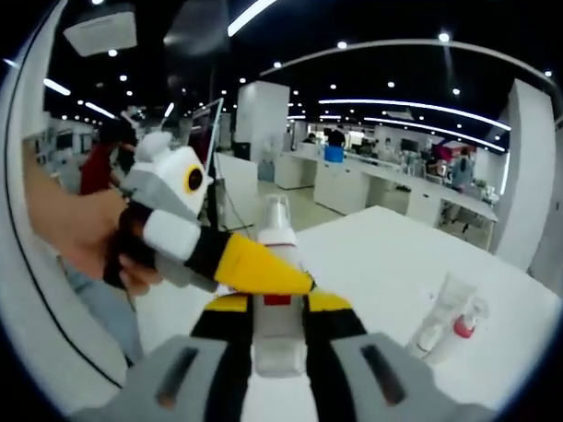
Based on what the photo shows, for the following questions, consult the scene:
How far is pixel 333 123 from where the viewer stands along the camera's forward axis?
5.115 metres

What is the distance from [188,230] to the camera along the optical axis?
0.314 ft

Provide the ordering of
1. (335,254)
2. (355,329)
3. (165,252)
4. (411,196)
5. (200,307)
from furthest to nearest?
1. (411,196)
2. (335,254)
3. (200,307)
4. (165,252)
5. (355,329)

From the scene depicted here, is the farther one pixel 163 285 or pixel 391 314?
pixel 163 285

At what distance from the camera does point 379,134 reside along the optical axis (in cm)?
502.8

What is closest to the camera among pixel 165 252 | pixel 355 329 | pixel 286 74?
pixel 355 329

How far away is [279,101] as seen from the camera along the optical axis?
14.166 feet

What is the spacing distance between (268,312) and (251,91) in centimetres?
502.6

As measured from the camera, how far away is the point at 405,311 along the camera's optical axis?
0.327 m

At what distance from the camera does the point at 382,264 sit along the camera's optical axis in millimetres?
505

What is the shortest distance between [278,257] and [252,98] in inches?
192.72

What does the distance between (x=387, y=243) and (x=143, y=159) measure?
2.377 ft

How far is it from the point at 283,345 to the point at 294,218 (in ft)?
8.344

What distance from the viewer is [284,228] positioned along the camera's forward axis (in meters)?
0.117

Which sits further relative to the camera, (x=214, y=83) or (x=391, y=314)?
(x=214, y=83)

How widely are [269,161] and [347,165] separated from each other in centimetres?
201.0

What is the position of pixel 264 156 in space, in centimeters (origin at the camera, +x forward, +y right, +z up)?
(441.8, -38.9, 129.1)

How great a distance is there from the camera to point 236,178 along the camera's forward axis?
6.507ft

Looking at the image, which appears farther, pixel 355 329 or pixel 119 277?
pixel 119 277

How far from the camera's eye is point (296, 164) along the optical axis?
3826 millimetres

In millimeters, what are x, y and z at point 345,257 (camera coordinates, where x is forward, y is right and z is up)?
(541, 188, -138)

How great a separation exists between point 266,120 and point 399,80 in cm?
326.1

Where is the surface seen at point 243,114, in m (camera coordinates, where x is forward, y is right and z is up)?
(4.423, -0.956, 2.448)
